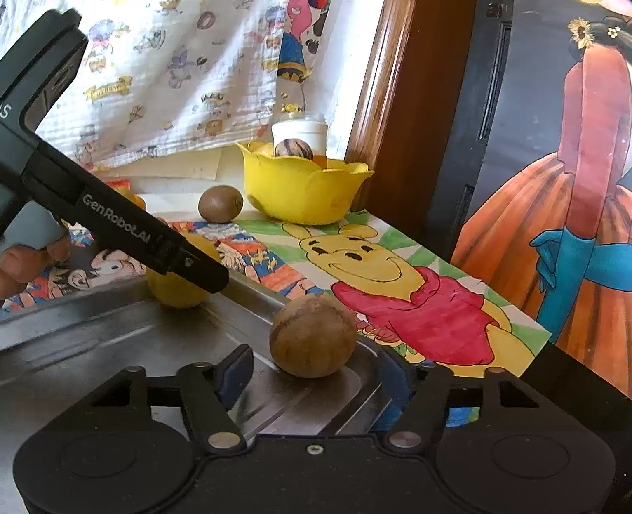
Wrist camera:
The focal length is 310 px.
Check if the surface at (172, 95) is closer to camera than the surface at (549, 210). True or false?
True

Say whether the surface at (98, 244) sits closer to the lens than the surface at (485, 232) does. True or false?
True

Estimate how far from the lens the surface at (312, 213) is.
0.424 metres

